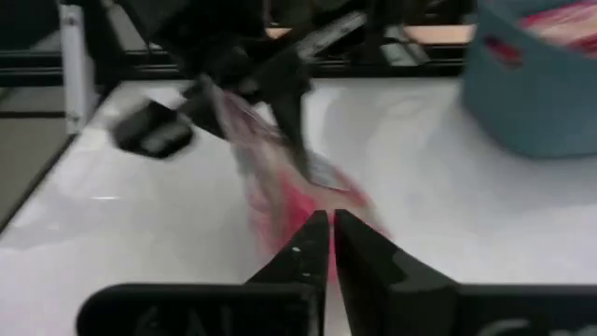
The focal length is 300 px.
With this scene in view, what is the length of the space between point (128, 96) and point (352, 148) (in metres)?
0.309

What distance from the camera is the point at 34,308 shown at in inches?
8.52

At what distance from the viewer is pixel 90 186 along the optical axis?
0.971 ft

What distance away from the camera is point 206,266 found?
0.236m

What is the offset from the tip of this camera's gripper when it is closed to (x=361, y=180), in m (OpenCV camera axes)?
(0.049, -0.008, 0.184)

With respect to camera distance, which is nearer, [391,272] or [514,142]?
[391,272]

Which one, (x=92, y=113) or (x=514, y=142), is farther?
(x=92, y=113)

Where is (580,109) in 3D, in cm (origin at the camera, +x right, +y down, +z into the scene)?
(23.8, -5.1, 25.4)

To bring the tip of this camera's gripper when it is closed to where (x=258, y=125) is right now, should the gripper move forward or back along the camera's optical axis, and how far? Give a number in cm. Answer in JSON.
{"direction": "forward", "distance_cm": 6.4}

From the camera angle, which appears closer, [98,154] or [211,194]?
[211,194]

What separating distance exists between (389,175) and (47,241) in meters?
0.311

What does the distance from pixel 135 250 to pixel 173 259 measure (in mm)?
34

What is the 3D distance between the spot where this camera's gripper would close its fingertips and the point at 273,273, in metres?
0.050

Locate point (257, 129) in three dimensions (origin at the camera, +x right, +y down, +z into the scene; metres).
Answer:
(-0.024, -0.023, 0.171)

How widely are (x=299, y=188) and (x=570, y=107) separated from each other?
0.841 ft

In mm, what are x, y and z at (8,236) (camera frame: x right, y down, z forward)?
(-251, 58, 258)

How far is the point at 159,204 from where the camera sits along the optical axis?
279 millimetres

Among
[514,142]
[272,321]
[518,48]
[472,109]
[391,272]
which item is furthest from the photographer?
[472,109]

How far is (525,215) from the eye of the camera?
261 mm

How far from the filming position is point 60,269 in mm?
237

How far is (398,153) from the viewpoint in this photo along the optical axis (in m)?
0.318

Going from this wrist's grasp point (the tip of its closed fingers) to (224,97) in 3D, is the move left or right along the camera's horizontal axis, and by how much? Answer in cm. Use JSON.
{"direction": "left", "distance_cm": 5.2}

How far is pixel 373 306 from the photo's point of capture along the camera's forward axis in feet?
0.214

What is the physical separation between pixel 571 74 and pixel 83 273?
1.372 feet

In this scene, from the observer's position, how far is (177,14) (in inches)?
5.99

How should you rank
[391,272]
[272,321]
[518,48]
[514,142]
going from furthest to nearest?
1. [514,142]
2. [518,48]
3. [391,272]
4. [272,321]
